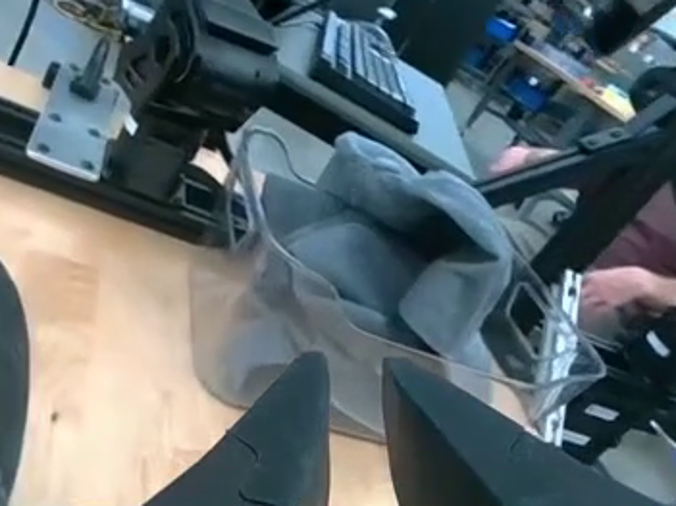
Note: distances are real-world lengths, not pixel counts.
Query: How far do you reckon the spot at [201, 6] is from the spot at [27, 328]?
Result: about 22.1 centimetres
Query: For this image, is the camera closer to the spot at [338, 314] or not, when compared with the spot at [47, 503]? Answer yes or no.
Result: no
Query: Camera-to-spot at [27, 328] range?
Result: about 31.2 centimetres
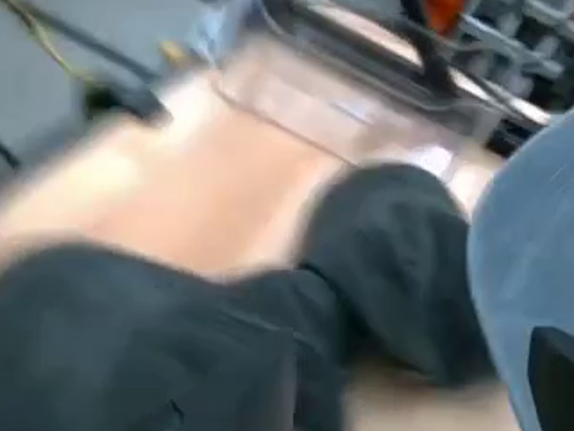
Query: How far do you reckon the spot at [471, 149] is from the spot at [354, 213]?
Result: about 29.1 centimetres
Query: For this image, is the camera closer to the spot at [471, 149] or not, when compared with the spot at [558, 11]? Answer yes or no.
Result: yes
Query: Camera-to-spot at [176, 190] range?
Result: about 42.6 centimetres
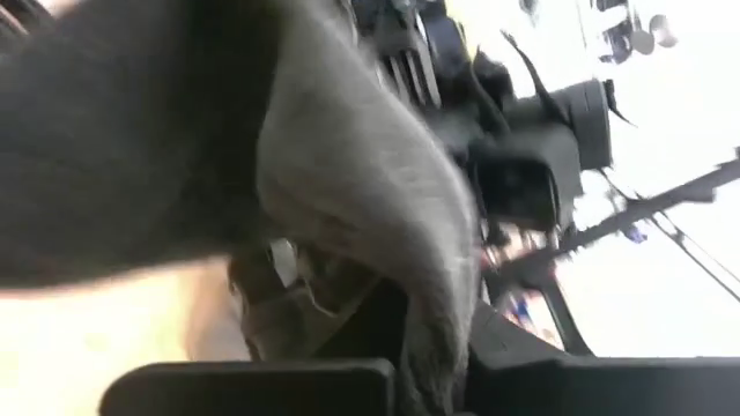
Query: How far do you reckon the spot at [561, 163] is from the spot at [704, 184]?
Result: about 48.2 centimetres
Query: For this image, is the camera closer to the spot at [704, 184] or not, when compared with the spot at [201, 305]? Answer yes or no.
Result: no
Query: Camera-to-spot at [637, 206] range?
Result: about 53.8 centimetres
